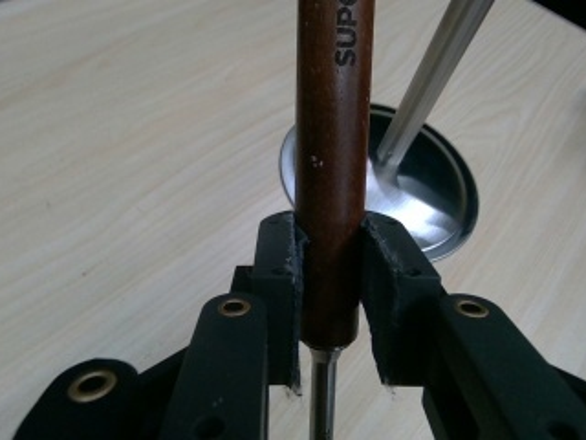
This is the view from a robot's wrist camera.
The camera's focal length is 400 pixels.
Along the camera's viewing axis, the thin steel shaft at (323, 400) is 10.0 cm out.
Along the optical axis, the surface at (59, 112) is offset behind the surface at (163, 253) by 4.3 cm.
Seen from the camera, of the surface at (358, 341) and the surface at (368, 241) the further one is the surface at (358, 341).
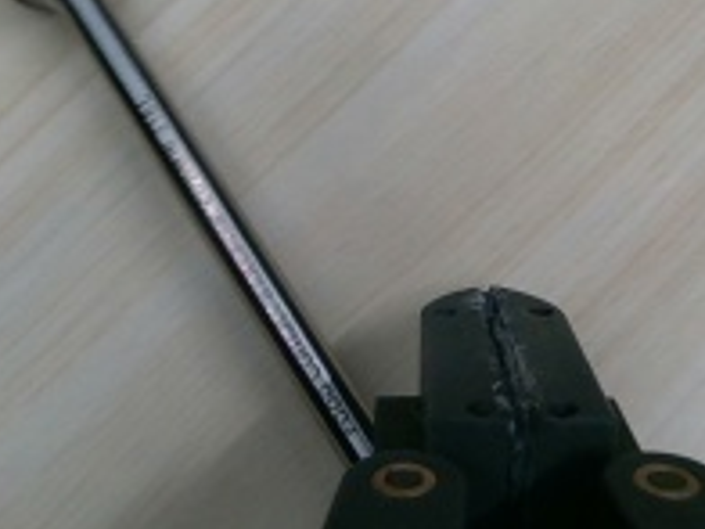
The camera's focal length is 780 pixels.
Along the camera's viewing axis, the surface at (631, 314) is 11.9 cm out.
